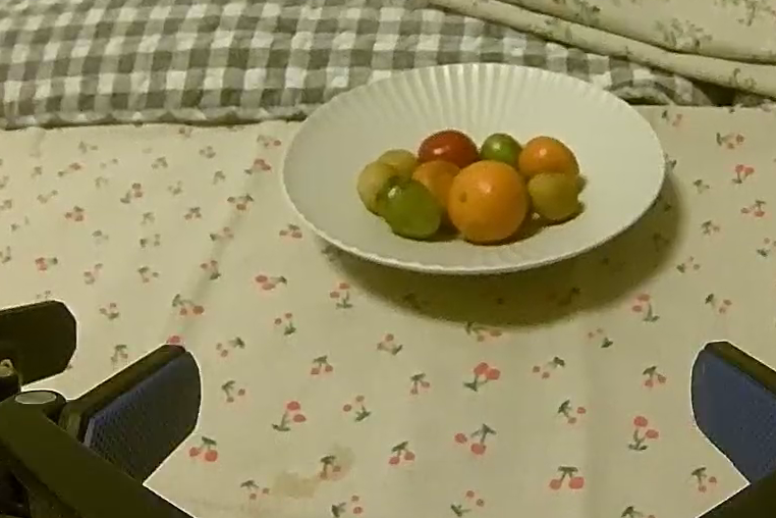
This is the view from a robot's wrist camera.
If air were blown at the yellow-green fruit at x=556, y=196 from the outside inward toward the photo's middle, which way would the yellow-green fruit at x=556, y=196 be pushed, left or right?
Left.

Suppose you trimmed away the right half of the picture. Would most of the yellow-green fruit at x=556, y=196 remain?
No.

